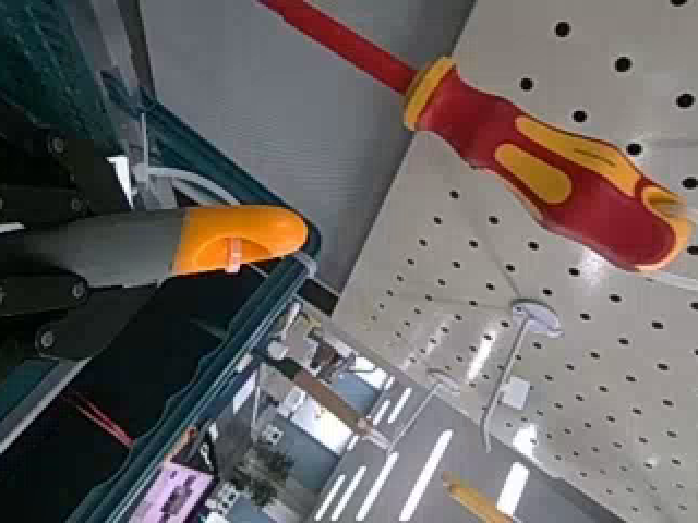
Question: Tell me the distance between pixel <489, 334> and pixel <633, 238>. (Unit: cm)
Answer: 25

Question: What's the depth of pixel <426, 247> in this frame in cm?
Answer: 35

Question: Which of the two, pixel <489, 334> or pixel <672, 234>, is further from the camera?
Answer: pixel <489, 334>

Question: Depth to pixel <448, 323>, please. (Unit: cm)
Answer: 41

